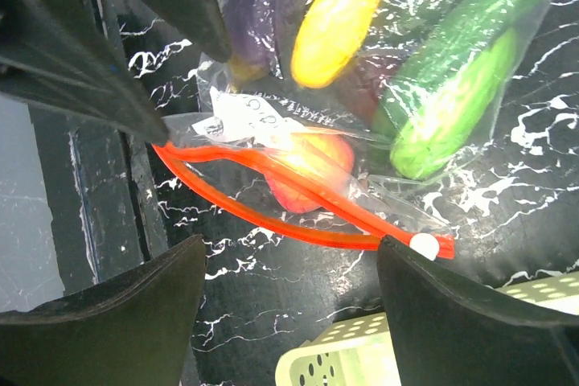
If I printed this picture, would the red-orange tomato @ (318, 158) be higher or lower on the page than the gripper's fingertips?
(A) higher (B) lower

(A) higher

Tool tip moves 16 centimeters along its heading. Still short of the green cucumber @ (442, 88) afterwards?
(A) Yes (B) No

(B) No

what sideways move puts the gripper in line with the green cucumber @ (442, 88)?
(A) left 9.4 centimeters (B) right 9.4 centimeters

(B) right 9.4 centimeters

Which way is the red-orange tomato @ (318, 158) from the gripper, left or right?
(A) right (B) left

(A) right

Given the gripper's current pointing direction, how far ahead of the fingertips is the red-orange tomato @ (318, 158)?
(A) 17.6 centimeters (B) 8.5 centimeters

(B) 8.5 centimeters

